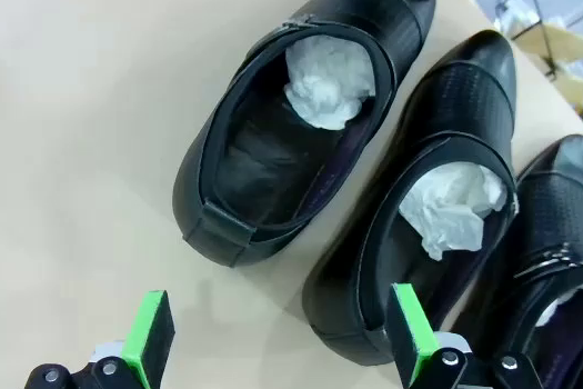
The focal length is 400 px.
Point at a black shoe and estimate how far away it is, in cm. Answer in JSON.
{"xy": [259, 172], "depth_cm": 23.1}
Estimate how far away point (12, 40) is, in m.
0.249
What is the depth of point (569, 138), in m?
0.294
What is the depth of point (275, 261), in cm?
25.7
